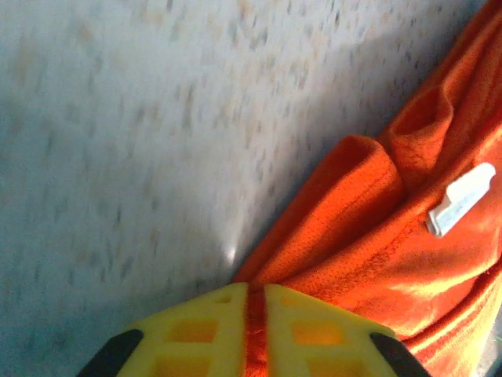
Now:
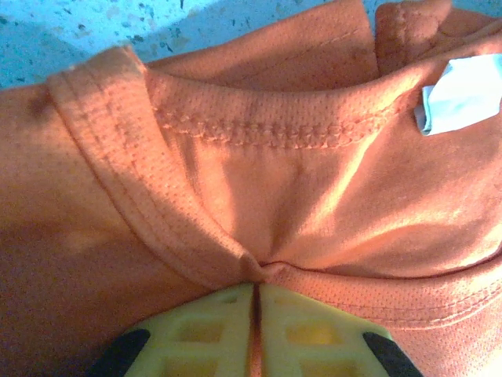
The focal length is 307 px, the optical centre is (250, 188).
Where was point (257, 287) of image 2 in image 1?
on the gripper
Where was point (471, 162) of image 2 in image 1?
out of view
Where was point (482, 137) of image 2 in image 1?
out of view
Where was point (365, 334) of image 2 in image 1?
on the gripper
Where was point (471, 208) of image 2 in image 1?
out of view
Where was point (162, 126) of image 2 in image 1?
out of view
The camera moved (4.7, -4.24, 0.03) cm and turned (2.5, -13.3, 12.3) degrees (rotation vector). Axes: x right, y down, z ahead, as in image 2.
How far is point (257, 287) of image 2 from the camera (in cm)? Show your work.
Same point in image 1: it moves with the camera, so can't triangulate
Estimated depth ~ 8.1 cm
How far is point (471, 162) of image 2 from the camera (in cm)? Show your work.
Same point in image 1: out of view, so can't triangulate
Estimated depth ~ 8.2 cm
